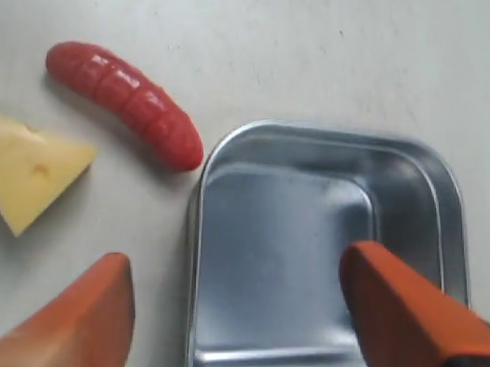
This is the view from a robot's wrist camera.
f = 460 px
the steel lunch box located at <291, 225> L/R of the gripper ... right
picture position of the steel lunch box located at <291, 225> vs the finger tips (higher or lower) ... higher
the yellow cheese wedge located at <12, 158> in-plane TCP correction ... 10.0 cm to the left; 0.3 cm up
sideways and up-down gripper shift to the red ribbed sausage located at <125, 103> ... 5.9 cm to the left; 1.8 cm up
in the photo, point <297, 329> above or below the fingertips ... below
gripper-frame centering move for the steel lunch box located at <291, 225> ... 3.1 cm to the right; 6.2 cm down
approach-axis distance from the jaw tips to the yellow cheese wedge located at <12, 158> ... 8.9 cm
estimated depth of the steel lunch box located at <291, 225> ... 27.9 cm
